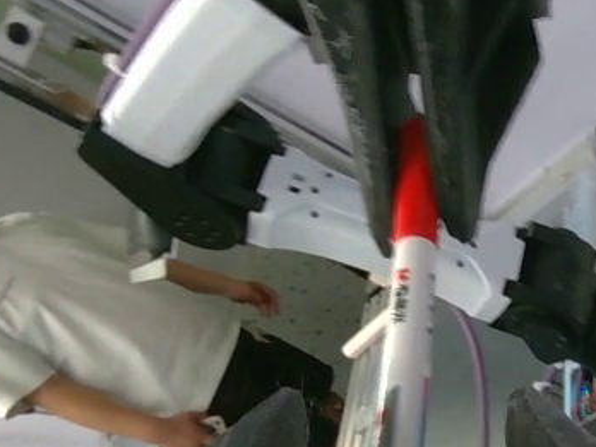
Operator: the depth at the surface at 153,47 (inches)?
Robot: 16.9
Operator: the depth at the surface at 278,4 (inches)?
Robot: 14.0
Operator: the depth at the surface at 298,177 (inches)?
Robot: 21.0
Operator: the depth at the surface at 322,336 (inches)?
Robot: 103.1
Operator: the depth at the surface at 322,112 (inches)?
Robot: 34.0
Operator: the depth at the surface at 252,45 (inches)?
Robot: 15.3
